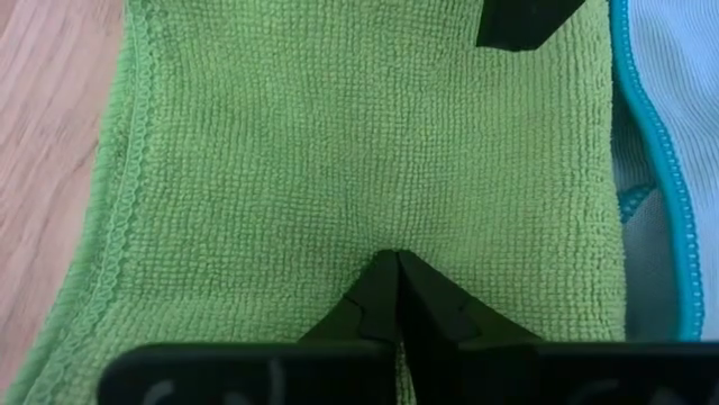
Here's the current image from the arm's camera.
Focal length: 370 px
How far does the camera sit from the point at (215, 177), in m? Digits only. 0.100
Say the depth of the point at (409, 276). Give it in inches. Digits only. 3.4
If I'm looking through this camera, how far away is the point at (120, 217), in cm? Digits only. 9.4
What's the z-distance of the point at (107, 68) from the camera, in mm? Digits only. 109
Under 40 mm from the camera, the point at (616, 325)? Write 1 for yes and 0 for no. 0
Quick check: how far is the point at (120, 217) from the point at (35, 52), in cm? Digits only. 6.1
